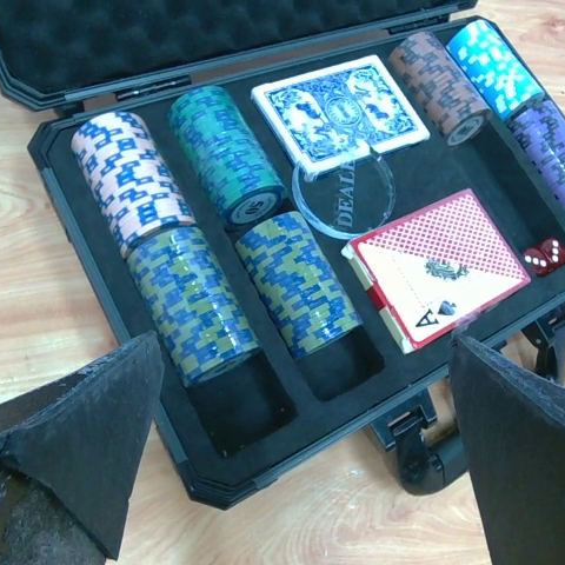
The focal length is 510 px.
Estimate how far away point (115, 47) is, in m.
0.278
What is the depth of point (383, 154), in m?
0.300
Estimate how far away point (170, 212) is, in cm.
23.9
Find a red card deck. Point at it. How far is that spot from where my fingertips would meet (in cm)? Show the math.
Where the fingertips would meet: at (305, 347), depth ~ 14.9 cm
Red card deck: at (438, 267), depth ~ 27.4 cm
Forward = object depth - fingertip depth = 27.4 - 14.9 = 12.5 cm
Right of the fingertips ~ 7.0 cm
Down from the fingertips ~ -2.8 cm
Total distance = sqrt(forward**2 + right**2 + down**2) = sqrt(12.5**2 + 7.0**2 + (-2.8)**2) = 14.6 cm
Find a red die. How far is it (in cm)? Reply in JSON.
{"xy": [534, 258], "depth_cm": 31.1}
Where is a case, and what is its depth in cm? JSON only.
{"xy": [74, 52], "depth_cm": 26.9}
